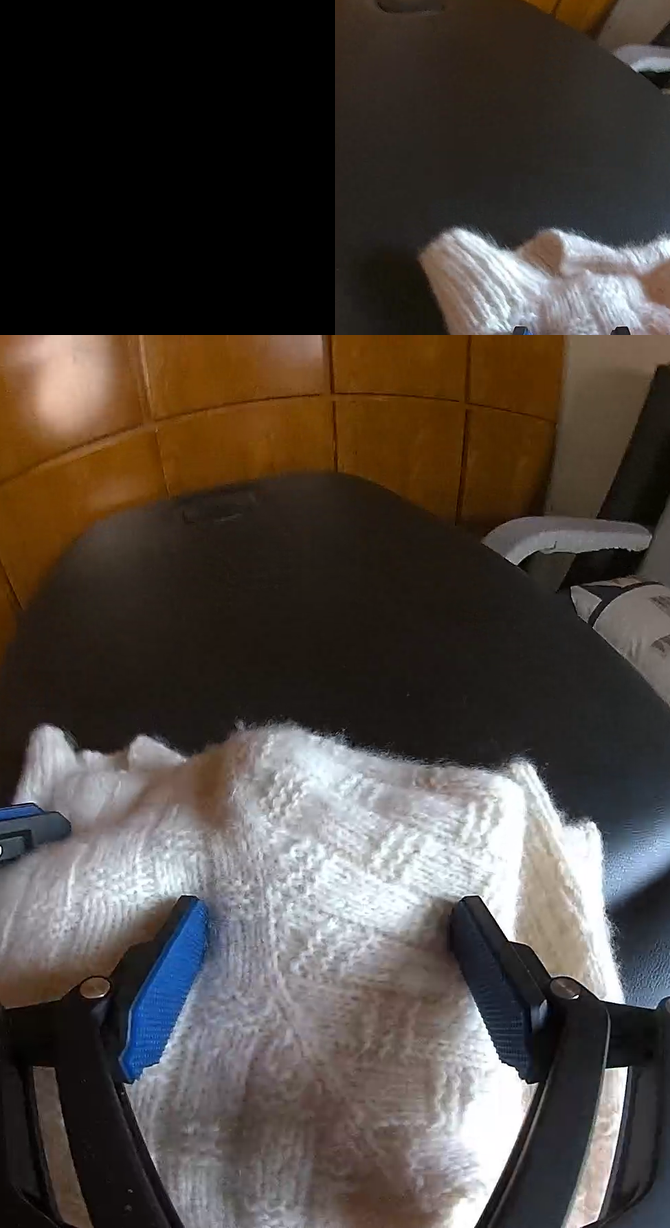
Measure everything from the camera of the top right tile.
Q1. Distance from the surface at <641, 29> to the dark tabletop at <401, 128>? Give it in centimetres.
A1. 138 cm

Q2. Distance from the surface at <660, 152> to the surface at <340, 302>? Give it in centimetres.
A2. 33 cm

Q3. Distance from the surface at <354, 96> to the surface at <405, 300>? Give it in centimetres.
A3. 20 cm

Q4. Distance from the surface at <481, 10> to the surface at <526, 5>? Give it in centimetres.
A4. 16 cm

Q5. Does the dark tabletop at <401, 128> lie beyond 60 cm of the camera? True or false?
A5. False

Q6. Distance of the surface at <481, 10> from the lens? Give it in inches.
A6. 21 in

